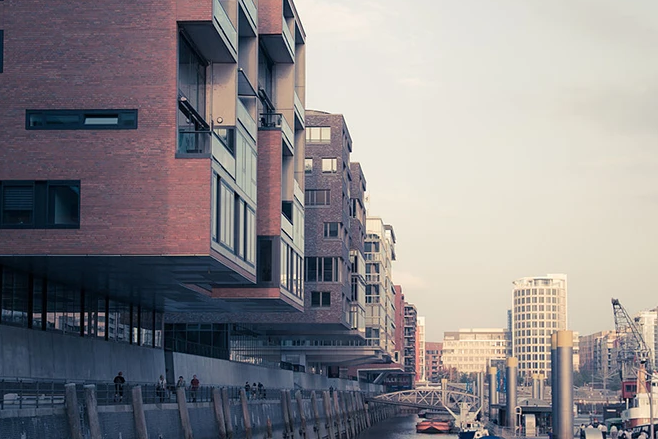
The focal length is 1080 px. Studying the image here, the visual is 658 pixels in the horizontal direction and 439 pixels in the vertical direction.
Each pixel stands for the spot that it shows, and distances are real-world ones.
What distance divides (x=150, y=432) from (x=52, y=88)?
1550 centimetres

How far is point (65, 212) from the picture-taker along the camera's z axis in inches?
1846

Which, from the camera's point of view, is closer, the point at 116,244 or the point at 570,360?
the point at 116,244

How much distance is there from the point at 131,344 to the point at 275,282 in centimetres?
1026

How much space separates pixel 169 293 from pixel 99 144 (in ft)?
58.3

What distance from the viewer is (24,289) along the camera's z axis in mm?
51287

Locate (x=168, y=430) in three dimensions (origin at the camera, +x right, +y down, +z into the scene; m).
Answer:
(-7.23, 9.51, 48.81)

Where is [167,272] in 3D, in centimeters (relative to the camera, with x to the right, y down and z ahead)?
(-795, 261, 5350)

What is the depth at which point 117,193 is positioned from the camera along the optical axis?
154ft

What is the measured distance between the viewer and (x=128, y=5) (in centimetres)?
4877

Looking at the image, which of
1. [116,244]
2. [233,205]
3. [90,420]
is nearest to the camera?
[90,420]

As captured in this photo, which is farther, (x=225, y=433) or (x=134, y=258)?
(x=225, y=433)

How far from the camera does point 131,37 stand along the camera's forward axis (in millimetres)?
48488

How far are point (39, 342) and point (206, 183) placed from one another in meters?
11.3

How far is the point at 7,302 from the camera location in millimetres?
49439

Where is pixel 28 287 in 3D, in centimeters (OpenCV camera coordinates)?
(-1428, 324, 5176)

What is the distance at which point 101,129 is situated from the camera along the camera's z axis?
47.5m

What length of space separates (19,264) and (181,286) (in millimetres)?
12371

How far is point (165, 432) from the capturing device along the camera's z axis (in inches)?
1902

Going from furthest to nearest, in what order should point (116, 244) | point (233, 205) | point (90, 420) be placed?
1. point (233, 205)
2. point (116, 244)
3. point (90, 420)

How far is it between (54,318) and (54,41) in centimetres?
1467

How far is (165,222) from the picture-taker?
47.2 metres
